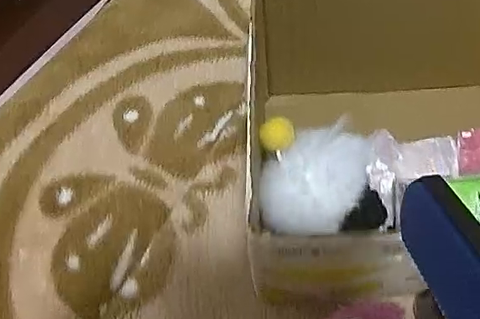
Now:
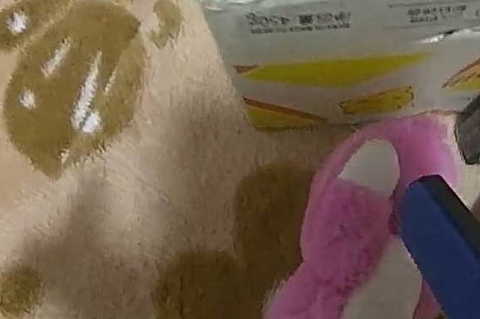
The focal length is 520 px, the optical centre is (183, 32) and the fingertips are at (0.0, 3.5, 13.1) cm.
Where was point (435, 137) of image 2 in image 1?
[396, 316]
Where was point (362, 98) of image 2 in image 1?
[346, 286]
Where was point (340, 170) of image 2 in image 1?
out of view
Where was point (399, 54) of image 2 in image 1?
[375, 265]
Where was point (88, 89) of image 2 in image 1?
[125, 259]
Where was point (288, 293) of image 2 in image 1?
out of view
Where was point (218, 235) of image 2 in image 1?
out of view
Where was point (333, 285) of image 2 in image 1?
out of view
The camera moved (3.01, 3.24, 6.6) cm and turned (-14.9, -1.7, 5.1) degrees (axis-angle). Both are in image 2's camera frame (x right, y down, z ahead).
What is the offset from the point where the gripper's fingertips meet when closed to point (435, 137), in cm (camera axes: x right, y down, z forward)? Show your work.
Match in image 1: (396, 316)
Lens distortion: too large to triangulate
Depth ~ 15.1 cm
Right of the camera ~ 8.1 cm
Down from the camera ~ 3.4 cm
Offset = (right, down, depth) - fingertips = (8.1, 3.4, 15.1) - (0.0, 3.5, 13.1) = (8.1, -0.1, 2.0) cm
Between the fingers? no
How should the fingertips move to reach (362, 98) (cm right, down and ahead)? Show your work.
Match in image 1: (346, 286)
Lens distortion: too large to triangulate
Depth ~ 17.5 cm
Right of the camera ~ 6.3 cm
Down from the camera ~ 2.3 cm
Offset = (right, down, depth) - fingertips = (6.3, 2.3, 17.5) - (0.0, 3.5, 13.1) = (6.3, -1.2, 4.4) cm
Between the fingers? no
